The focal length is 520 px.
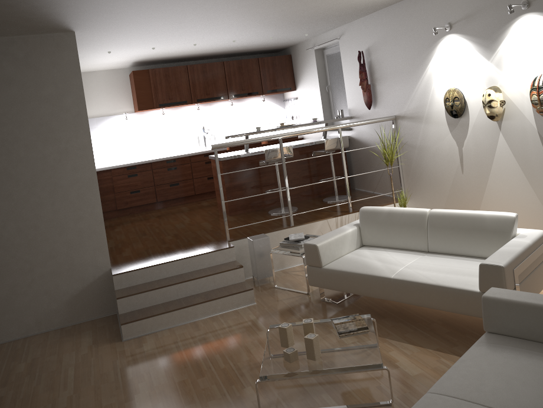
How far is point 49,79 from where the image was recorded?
4871 millimetres

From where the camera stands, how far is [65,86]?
16.2ft

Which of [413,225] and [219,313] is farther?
[219,313]

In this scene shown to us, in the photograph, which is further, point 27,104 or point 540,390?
point 27,104

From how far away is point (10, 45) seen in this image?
472cm

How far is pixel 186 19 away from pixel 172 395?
3.38m

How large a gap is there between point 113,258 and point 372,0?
12.9 feet

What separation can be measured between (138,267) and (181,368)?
4.68 ft

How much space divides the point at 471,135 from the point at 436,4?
4.59 feet

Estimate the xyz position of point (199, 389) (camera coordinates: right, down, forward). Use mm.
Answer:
(-483, 1229, 3715)

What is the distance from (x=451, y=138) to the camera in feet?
17.6

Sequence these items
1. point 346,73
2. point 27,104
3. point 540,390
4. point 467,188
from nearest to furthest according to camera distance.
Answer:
1. point 540,390
2. point 27,104
3. point 467,188
4. point 346,73

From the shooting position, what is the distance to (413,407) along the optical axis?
8.18ft

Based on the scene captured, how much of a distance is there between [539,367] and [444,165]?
128 inches

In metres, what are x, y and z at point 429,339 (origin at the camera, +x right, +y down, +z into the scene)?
(1.14, 0.96, 3.89)

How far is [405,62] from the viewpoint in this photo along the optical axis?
578cm

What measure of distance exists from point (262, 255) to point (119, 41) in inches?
115

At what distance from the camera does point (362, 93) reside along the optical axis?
21.9 ft

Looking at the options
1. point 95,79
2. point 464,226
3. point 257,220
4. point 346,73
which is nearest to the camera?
point 464,226

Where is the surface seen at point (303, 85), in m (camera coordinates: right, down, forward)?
(0.54, -1.99, 8.56)

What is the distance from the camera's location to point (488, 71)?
4641 millimetres

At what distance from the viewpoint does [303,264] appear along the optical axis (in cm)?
601

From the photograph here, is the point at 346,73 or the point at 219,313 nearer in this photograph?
the point at 219,313
